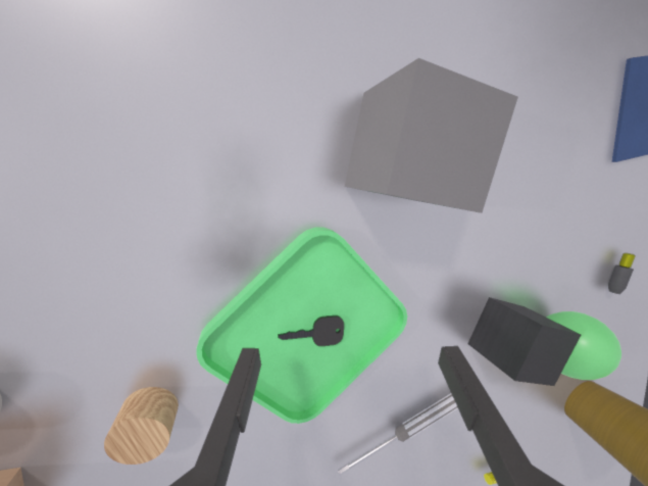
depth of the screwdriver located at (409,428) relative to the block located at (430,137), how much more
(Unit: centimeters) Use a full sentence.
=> The screwdriver located at (409,428) is more remote from the camera than the block located at (430,137) by 11.7 cm.
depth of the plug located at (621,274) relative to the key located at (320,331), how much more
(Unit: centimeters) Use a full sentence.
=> The plug located at (621,274) is more remote from the camera than the key located at (320,331) by 7.2 cm.
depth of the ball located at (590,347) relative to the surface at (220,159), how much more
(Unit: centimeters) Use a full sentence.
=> The ball located at (590,347) is more remote from the camera than the surface at (220,159) by 6.2 cm.
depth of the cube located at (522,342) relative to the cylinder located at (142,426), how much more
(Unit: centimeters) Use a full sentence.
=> The cube located at (522,342) is more remote from the camera than the cylinder located at (142,426) by 4.7 cm.
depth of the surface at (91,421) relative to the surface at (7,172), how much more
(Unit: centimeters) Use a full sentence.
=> The surface at (91,421) is more remote from the camera than the surface at (7,172) by 4.1 cm.
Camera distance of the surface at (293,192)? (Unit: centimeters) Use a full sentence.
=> From the viewpoint of this photo, the surface at (293,192) is 17.3 cm away.
